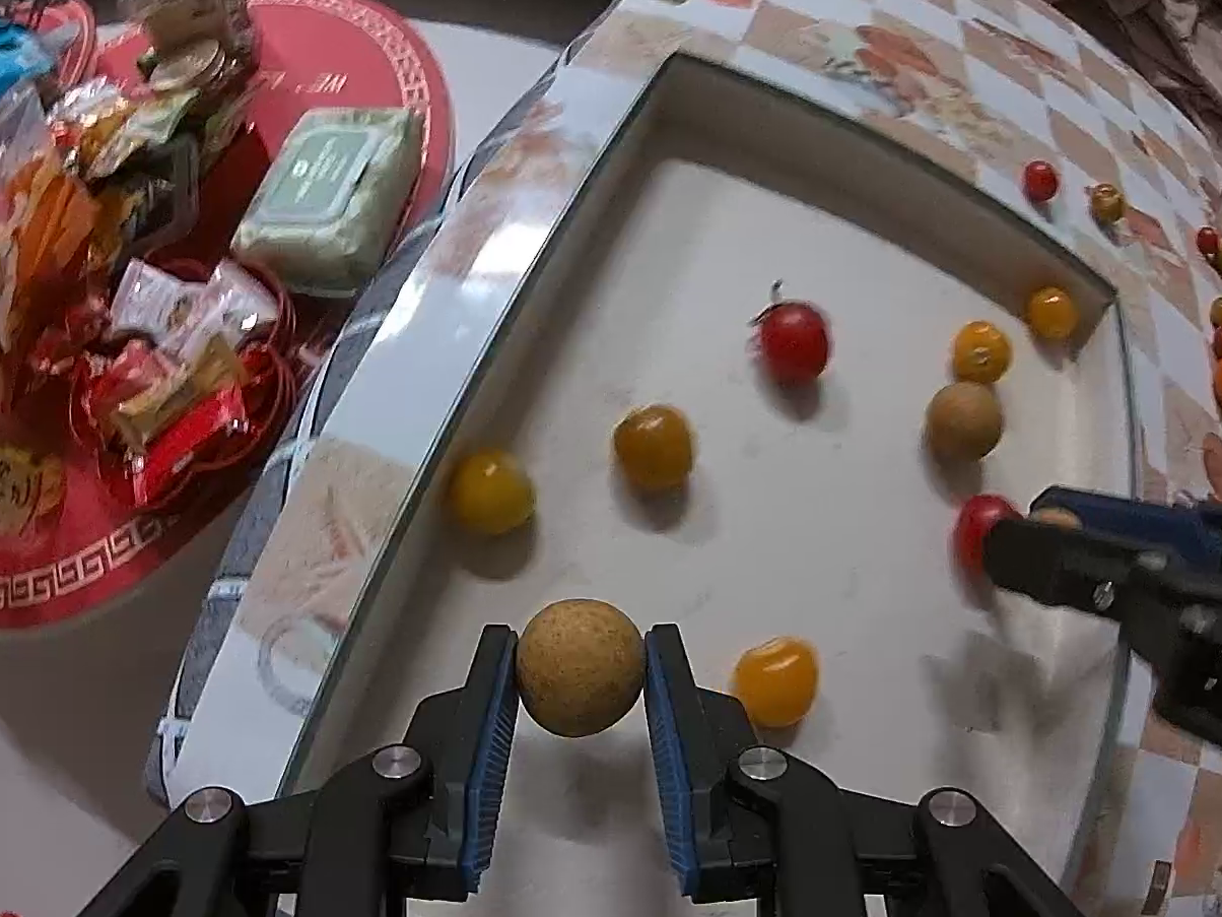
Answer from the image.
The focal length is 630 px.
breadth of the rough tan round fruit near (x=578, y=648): 23 mm
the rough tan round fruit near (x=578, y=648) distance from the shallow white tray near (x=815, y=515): 95 mm
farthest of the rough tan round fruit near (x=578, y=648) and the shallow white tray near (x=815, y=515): The shallow white tray
